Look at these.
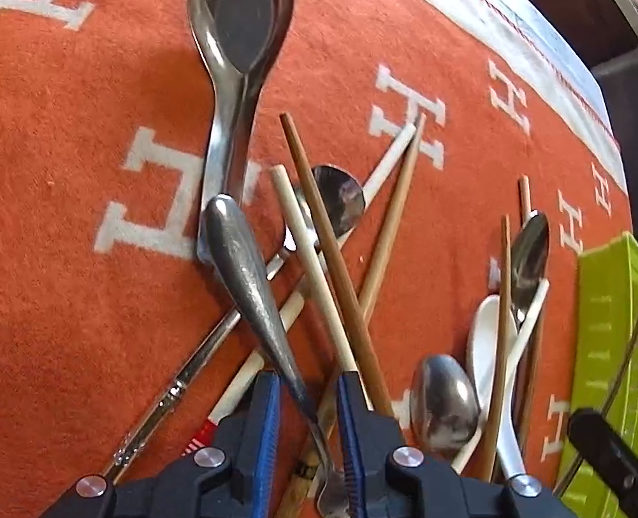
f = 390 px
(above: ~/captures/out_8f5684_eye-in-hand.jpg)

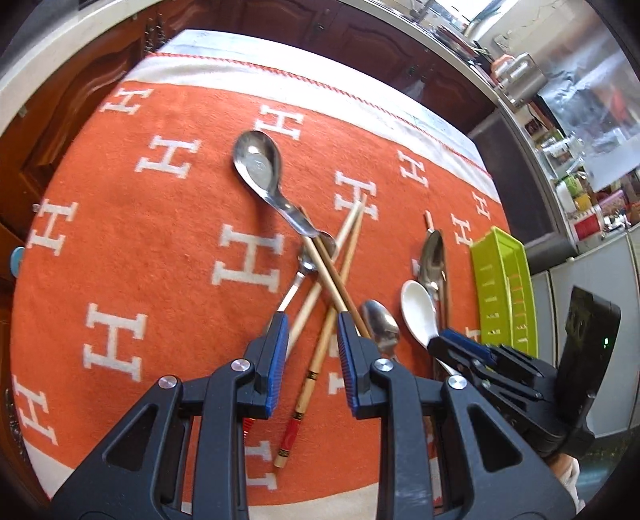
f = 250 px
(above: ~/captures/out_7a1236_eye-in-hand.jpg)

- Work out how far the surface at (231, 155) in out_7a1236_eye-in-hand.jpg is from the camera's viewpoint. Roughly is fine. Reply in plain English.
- It's about 191 millimetres away.
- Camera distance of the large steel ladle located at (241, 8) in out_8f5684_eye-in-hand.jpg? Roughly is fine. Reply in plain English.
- I'd say 121 millimetres.
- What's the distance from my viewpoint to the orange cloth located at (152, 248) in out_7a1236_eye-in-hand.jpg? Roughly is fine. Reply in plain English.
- Looks like 143 millimetres.
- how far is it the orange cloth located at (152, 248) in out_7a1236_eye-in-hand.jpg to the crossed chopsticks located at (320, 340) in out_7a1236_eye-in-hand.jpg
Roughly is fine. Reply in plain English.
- They're about 133 millimetres apart.
